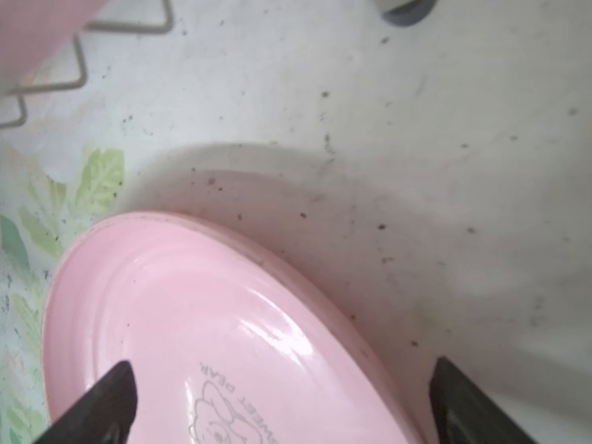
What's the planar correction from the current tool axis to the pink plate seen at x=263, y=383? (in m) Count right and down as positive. -0.009, 0.041
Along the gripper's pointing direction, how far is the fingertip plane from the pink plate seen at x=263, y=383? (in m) 0.026
